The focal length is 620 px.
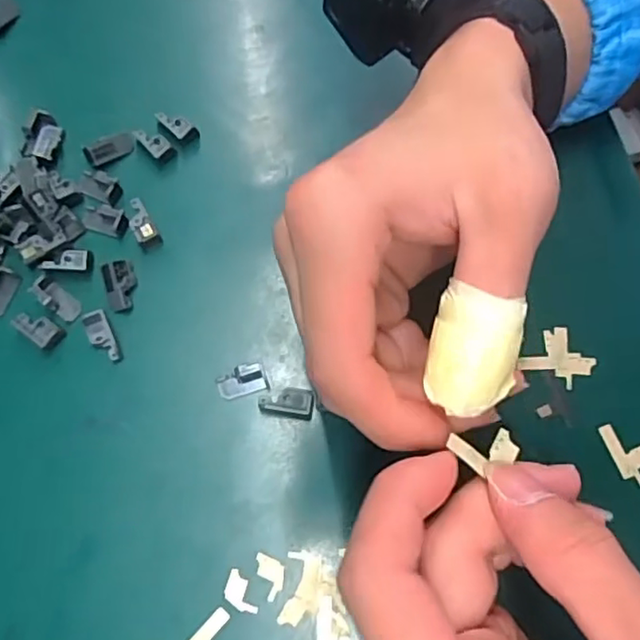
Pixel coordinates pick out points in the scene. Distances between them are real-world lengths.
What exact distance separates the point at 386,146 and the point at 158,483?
0.530 ft

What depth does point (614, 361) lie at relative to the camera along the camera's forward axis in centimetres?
26.3

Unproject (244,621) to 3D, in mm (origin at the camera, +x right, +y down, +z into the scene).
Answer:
(-29, 115, 236)

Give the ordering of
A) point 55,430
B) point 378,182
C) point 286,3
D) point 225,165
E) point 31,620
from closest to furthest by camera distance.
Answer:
point 378,182 < point 31,620 < point 55,430 < point 225,165 < point 286,3

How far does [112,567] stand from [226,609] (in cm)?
4.7

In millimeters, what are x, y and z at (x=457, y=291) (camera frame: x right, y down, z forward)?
(38, -8, 171)

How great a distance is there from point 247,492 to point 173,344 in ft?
0.234

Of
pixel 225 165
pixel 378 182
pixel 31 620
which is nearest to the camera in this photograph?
pixel 378 182

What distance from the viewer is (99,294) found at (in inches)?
10.81

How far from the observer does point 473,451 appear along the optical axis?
6.90 inches

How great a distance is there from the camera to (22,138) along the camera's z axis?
29.8 centimetres

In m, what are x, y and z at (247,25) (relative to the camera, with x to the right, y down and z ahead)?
(-0.038, -0.155, 0.324)

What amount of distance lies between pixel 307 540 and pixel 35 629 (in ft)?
0.352

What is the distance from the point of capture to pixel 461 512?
0.169 m

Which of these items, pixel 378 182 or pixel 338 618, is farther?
pixel 338 618

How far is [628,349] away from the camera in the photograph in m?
0.264

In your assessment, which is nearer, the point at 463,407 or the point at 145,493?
the point at 463,407

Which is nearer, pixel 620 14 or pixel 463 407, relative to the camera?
pixel 463 407

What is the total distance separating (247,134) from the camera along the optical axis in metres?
0.302

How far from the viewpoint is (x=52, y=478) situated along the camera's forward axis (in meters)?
0.253

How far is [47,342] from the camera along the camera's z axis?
26.6 cm

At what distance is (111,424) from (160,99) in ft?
0.522

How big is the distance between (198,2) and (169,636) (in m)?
0.304
